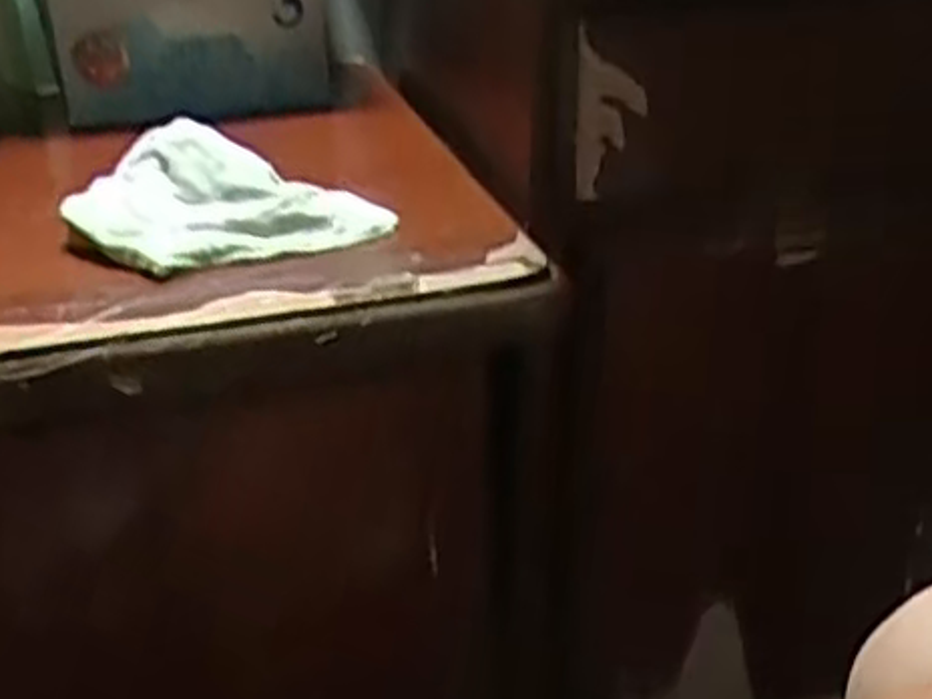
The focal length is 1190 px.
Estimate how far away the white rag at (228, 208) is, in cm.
59.8
